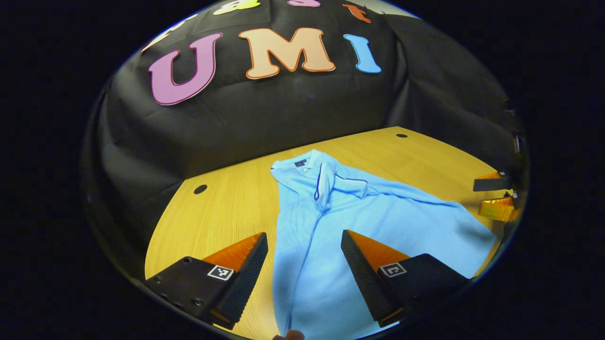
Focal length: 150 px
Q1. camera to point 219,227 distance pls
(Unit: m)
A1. 0.265

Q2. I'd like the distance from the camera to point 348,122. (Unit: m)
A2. 0.592

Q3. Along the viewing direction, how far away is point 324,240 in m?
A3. 0.214

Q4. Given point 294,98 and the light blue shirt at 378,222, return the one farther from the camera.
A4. point 294,98

